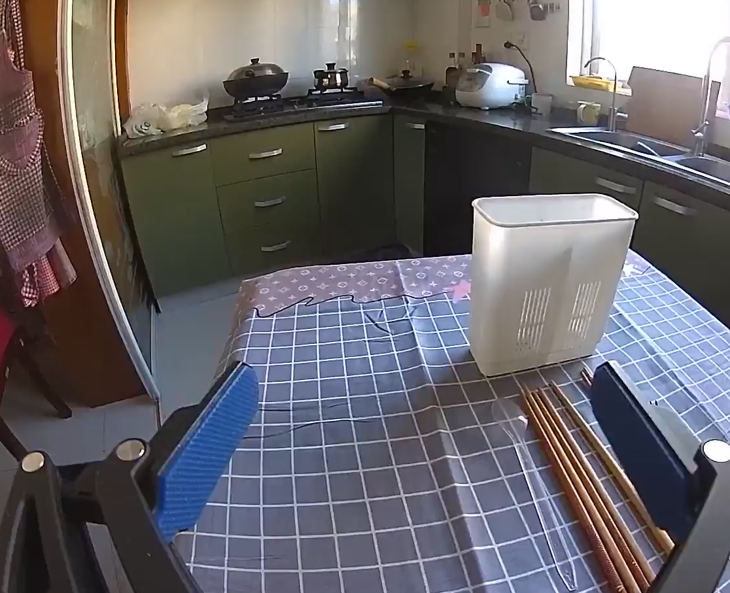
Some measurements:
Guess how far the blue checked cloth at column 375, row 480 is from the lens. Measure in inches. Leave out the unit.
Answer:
11.0
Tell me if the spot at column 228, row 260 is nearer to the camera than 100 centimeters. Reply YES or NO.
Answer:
NO
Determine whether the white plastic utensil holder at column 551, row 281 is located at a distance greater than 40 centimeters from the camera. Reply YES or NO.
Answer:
NO
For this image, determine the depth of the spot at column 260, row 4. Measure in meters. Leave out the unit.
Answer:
1.671
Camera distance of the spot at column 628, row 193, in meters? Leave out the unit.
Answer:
0.823
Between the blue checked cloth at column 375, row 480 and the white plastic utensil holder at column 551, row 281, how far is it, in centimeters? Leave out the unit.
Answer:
21.1
